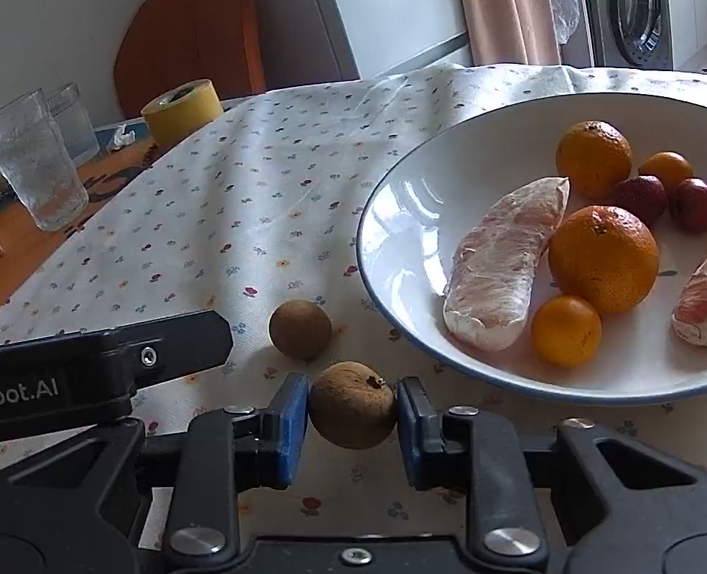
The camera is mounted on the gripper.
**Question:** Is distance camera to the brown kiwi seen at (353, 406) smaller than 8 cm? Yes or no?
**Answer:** No

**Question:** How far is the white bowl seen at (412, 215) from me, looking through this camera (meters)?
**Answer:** Around 0.245 m

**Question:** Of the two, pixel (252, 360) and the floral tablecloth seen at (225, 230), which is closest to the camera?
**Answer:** Pixel (252, 360)

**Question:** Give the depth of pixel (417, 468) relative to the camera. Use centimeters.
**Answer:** Around 9.4 cm

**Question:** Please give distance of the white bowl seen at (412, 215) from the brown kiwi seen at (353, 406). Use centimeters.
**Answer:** Around 13.9 cm

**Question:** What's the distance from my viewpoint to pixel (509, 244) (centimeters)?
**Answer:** Around 20.3 cm

